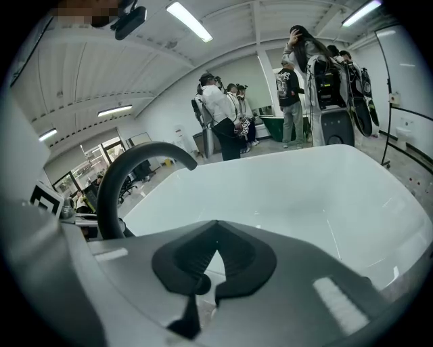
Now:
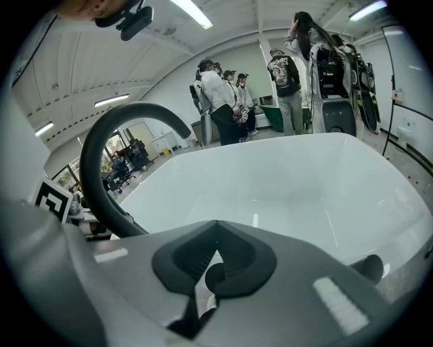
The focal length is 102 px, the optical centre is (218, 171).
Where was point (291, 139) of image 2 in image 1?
[293, 153]
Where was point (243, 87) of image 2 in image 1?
[242, 98]
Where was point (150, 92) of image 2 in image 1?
[153, 103]
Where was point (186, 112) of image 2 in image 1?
[188, 123]
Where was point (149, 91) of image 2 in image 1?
[151, 102]
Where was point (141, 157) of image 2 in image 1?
[143, 167]
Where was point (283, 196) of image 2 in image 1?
[286, 209]
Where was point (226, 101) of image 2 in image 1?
[227, 115]
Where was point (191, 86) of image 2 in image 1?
[192, 100]
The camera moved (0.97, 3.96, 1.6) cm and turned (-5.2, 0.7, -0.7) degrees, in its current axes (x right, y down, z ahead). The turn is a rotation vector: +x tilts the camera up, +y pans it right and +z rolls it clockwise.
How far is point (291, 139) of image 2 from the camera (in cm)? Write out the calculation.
In image 1: (293, 153)
Lens distortion: too large to triangulate
Depth by eye: about 53.7 cm
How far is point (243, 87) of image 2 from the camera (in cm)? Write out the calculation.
In image 1: (242, 98)
Lens distortion: too large to triangulate
Depth by eye: about 188.6 cm
